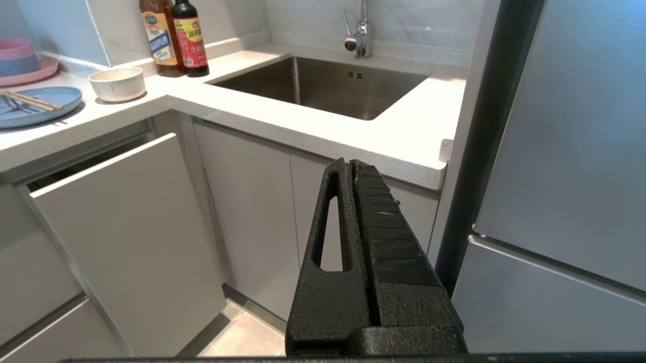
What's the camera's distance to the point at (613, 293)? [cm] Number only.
38.6
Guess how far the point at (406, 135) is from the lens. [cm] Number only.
55.9
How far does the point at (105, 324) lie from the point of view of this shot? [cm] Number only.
82.3
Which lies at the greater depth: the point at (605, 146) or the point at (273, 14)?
point at (273, 14)
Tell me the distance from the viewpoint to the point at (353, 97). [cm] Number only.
104.5
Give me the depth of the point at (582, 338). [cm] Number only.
43.3
